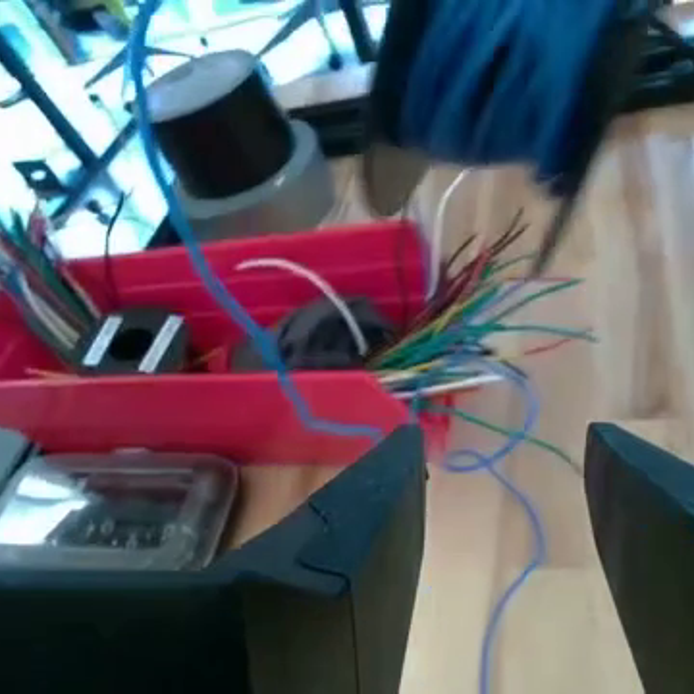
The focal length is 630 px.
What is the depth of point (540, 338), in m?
0.39
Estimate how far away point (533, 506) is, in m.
0.32
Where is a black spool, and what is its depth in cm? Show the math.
Location: (224, 135)
Endpoints: (186, 64), (252, 187)
Size in pixels = √((252 − 186)² + (187 − 64)²) = 140 px
Physical size ≈ 11.3 cm
Depth = focal length × physical size ÷ size in pixels = 630 × 11.3 ÷ 140 = 50.9 cm
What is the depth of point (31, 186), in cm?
267.9
